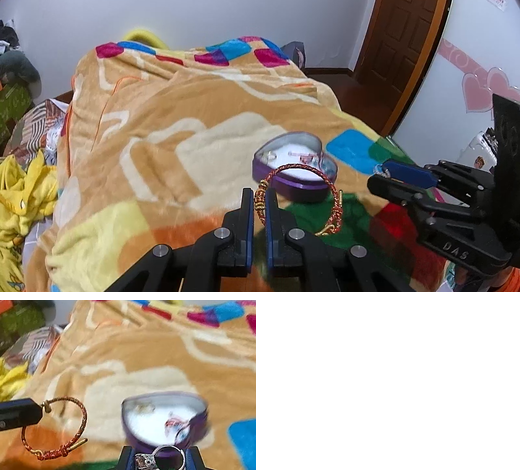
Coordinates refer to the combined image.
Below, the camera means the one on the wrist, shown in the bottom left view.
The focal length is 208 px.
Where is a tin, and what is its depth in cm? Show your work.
Position in the image: (164, 420)
Edge pixels: (122, 425), (207, 416)
Size in the image = sqrt((207 - 122)**2 + (425 - 416)**2) = 85 px
Actual size ~ 9.2 cm
Distance = focal length * actual size / size in the image = 208 * 9.2 / 85 = 22.5 cm
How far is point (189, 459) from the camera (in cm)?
10.9
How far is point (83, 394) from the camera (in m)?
0.309
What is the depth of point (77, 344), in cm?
56.4
